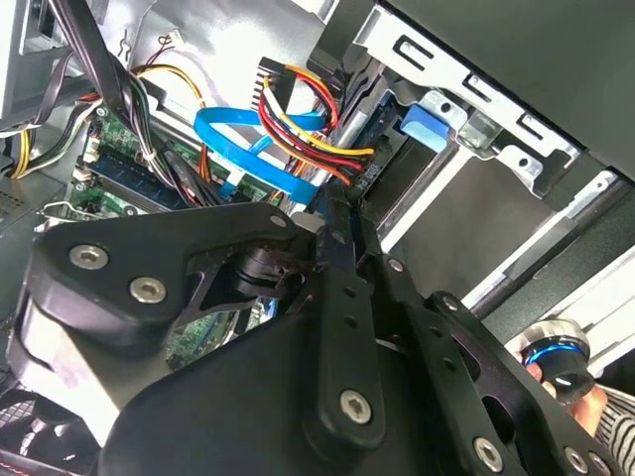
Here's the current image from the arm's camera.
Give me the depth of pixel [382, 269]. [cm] 12.2 centimetres
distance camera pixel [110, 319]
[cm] 6.5 centimetres
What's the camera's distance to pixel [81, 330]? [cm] 6.7 centimetres
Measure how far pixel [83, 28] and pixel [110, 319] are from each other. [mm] 147 millimetres
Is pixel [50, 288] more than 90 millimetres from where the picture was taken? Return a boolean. false
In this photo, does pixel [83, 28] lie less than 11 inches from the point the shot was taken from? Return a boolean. true
